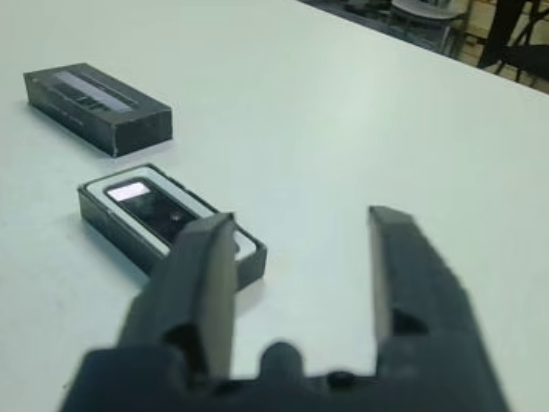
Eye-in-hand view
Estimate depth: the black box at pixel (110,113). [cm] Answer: 32.5
